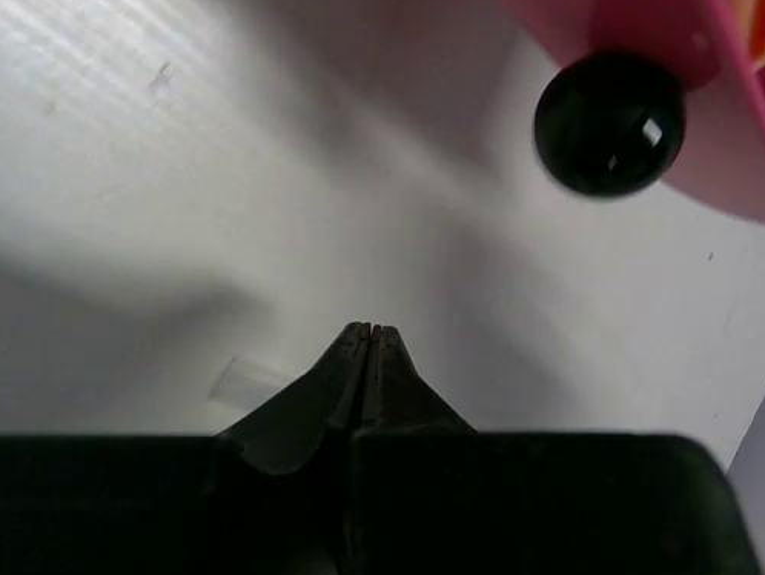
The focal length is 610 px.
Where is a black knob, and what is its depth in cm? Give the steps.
Pixel: (610, 111)
Edge pixels: (535, 125), (684, 125)
Apparent span = 684 - 535 = 149 px
Real span ≈ 2.9 cm
Depth = focal length · real span / apparent span = 610 · 2.9 / 149 = 11.9 cm
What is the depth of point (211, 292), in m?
0.174
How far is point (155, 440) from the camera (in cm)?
3.5
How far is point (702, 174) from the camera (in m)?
0.158
